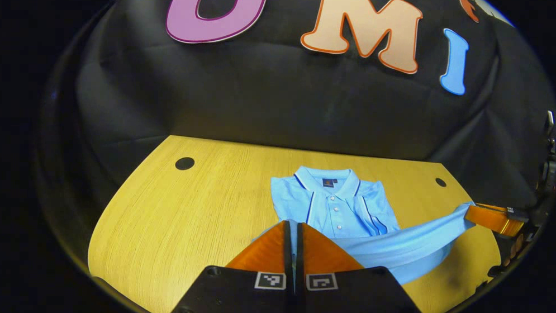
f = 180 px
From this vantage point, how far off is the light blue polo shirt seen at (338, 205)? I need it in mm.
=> 344 millimeters
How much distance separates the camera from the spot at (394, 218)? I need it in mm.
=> 299 millimeters
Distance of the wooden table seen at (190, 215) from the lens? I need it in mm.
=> 301 millimeters
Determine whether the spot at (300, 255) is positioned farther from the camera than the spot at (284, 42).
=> No
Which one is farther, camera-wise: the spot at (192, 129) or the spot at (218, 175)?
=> The spot at (192, 129)
